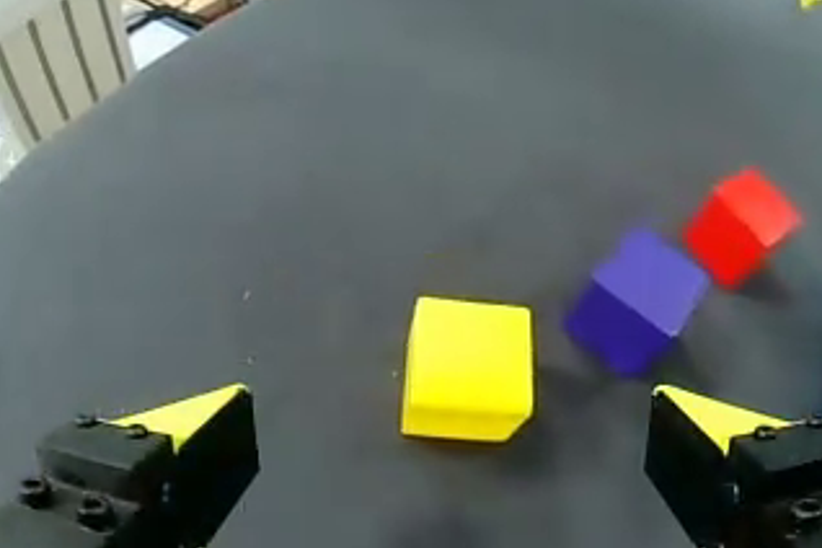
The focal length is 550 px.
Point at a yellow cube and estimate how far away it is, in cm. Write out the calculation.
Pixel: (469, 376)
Endpoints: (408, 365), (531, 376)
Size in pixels = sqrt((531 - 408)^2 + (376 - 365)^2) = 123 px
Actual size ≈ 3.0 cm
Depth = focal length * actual size / size in pixels = 550 * 3.0 / 123 = 13.4 cm
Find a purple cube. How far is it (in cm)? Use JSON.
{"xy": [642, 298], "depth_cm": 15.0}
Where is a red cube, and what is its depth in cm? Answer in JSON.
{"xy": [745, 221], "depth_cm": 18.0}
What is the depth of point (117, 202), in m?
0.174
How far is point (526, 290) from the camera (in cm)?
18.3
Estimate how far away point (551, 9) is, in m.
0.304
